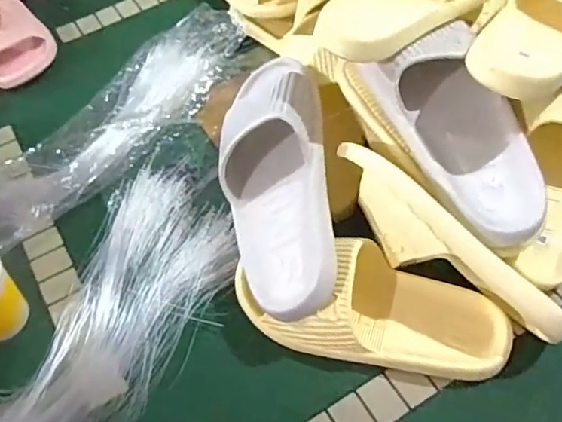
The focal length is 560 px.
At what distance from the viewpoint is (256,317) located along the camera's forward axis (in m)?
0.52

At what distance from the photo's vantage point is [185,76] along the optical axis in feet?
2.32

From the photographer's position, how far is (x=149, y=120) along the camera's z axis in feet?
2.24

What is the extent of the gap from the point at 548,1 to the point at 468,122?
0.16m

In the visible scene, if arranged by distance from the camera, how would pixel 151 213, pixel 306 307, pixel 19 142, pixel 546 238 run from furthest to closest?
pixel 19 142, pixel 151 213, pixel 546 238, pixel 306 307

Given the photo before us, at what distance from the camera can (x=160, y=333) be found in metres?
0.53

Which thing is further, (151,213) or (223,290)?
(151,213)

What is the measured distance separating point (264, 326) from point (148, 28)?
19.97 inches

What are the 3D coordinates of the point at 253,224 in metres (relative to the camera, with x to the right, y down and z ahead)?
(-0.027, 0.013, 0.542)

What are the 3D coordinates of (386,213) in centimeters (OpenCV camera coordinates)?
(9.2, 0.2, 49.2)

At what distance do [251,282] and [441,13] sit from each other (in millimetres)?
298

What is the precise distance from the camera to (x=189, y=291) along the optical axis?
0.55 metres

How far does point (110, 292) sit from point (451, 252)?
0.33m

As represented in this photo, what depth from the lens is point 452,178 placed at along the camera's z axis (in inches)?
19.39

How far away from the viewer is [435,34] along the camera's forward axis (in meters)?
0.52

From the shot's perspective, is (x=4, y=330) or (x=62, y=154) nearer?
(x=4, y=330)

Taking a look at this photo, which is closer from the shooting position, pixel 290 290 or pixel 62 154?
pixel 290 290

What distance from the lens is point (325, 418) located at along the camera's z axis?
0.49 metres

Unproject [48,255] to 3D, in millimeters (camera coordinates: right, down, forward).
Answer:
(-250, 48, 605)

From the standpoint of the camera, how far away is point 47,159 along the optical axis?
664 millimetres

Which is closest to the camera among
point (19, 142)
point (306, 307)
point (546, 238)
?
point (306, 307)

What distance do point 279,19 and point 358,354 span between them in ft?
1.51

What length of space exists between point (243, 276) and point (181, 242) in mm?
90
